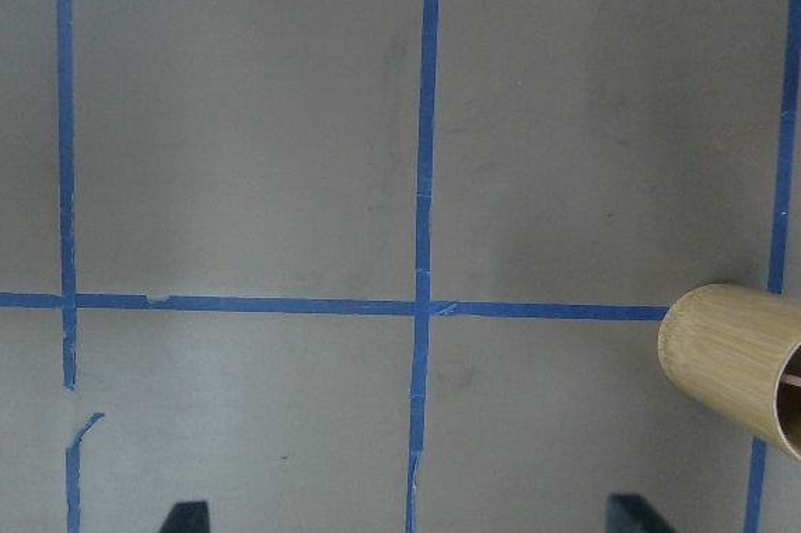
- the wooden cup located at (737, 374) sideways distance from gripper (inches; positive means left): -7
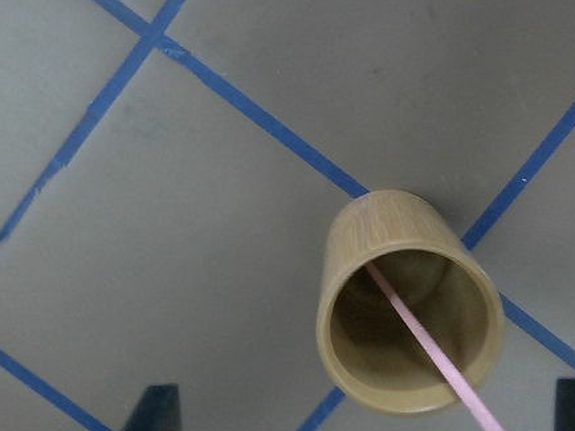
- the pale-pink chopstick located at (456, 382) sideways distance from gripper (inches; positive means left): -2
